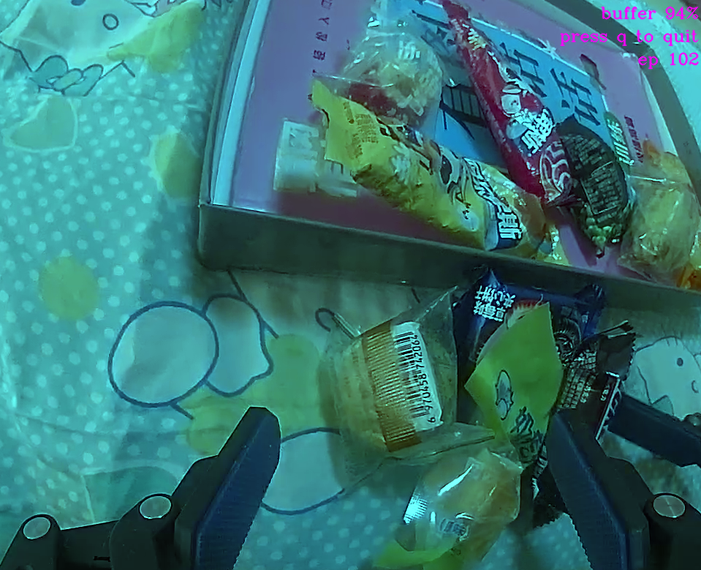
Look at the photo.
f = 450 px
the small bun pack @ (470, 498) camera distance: 121 mm
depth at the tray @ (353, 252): 135 mm
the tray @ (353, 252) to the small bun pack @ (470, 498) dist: 82 mm
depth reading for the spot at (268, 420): 108 mm
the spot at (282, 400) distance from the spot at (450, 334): 56 mm
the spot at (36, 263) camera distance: 115 mm
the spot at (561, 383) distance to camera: 148 mm
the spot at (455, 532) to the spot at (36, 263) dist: 150 mm
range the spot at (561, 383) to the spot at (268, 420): 105 mm
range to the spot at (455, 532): 117 mm
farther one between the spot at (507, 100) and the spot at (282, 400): the spot at (507, 100)
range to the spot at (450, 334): 131 mm
